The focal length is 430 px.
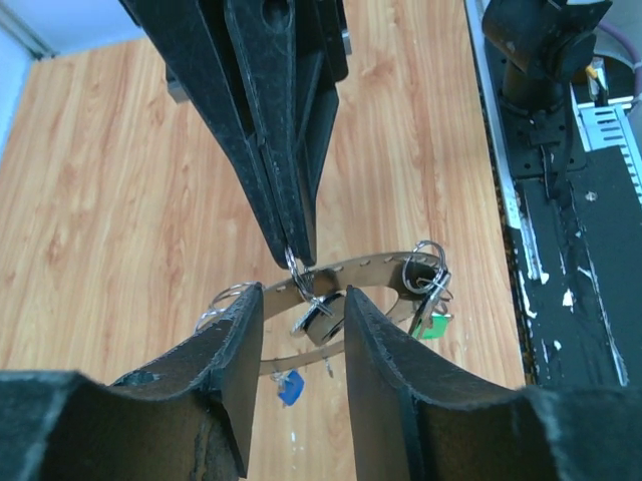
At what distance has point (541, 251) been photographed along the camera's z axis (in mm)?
421

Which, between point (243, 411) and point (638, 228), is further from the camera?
point (638, 228)

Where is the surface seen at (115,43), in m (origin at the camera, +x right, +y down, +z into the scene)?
(-0.337, -0.323, 0.698)

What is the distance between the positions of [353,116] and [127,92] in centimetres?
35.9

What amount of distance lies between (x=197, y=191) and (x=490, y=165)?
346 millimetres

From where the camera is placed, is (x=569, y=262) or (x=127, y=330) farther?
(x=127, y=330)

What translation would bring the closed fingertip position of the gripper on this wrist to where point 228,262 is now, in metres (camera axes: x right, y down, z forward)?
(-0.101, 0.006, 0.347)

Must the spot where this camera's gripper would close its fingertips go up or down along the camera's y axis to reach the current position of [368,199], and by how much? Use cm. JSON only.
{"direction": "up", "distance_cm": 6.4}

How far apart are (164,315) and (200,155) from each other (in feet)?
0.694

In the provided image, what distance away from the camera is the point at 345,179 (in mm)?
501

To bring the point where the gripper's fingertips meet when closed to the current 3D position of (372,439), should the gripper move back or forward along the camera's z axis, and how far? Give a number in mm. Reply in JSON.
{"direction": "back", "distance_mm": 65}

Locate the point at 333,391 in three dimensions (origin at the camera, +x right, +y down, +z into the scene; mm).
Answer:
(12, 146, 417)

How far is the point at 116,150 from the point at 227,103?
55.0 cm

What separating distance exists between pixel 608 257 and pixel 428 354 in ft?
1.288

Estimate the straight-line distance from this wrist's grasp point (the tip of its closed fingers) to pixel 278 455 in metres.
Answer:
0.319

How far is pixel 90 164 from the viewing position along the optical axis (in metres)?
0.609

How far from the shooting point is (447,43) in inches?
21.21

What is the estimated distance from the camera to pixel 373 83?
0.543 m

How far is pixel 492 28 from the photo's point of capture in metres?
0.395

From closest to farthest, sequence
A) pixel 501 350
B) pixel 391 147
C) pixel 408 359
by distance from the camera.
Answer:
pixel 408 359
pixel 501 350
pixel 391 147

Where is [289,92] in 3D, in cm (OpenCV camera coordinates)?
(-1.0, -4.4, 12.9)

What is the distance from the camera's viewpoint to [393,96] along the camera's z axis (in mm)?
528

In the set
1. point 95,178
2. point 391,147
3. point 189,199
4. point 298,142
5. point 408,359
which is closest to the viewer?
point 408,359

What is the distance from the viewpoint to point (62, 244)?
567 millimetres

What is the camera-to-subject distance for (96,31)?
0.751 metres

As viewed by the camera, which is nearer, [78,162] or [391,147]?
[391,147]

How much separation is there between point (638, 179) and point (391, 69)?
0.293 m
